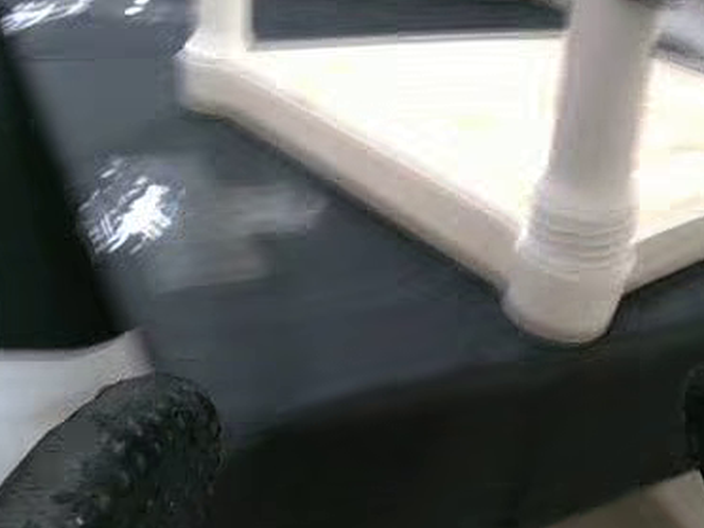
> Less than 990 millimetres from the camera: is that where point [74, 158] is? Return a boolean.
true
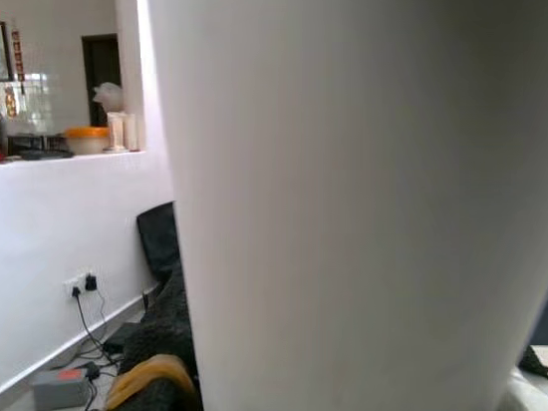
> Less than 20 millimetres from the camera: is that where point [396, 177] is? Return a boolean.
false
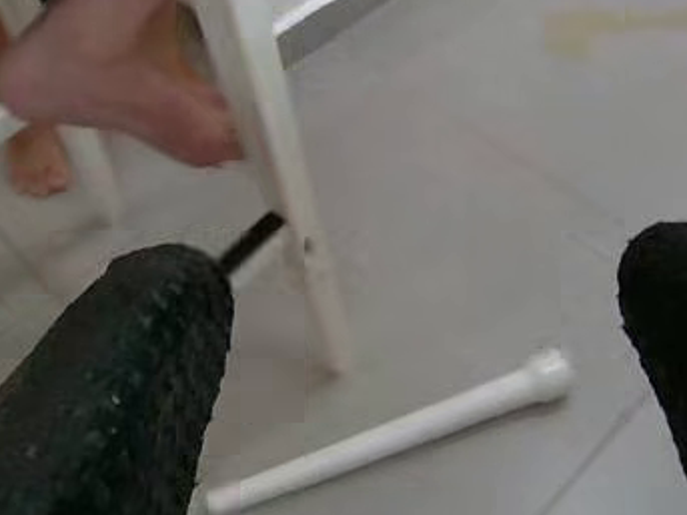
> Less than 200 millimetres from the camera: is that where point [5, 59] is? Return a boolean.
false
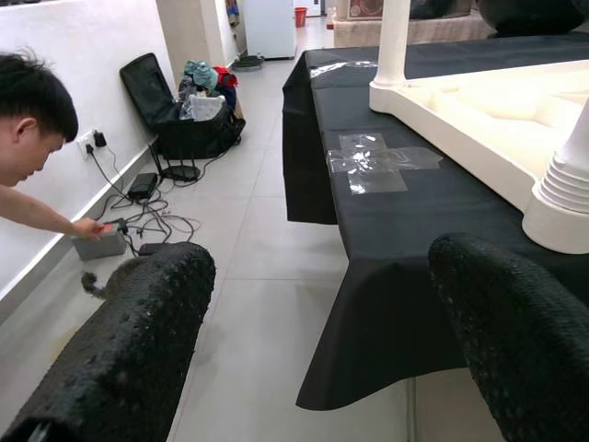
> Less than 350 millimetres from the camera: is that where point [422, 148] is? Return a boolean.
false
